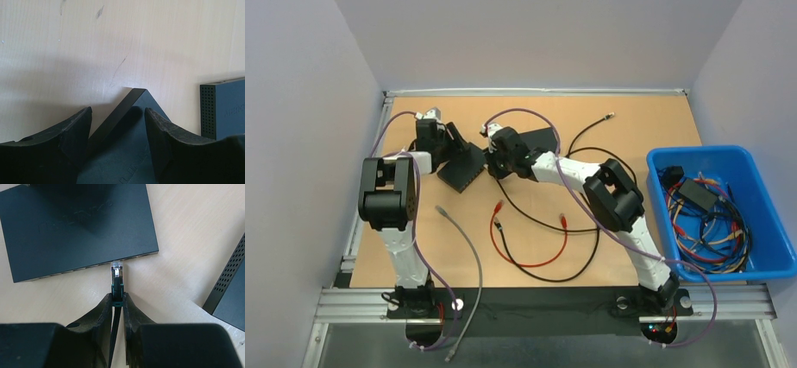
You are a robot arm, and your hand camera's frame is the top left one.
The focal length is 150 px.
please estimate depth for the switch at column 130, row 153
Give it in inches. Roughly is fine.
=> About 6 inches.
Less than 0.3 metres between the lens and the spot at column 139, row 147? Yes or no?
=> Yes.
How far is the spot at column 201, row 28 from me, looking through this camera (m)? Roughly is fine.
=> About 0.23 metres.
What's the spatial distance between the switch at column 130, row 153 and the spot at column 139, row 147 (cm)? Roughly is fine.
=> About 1 centimetre.
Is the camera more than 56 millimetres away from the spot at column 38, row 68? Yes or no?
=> Yes.
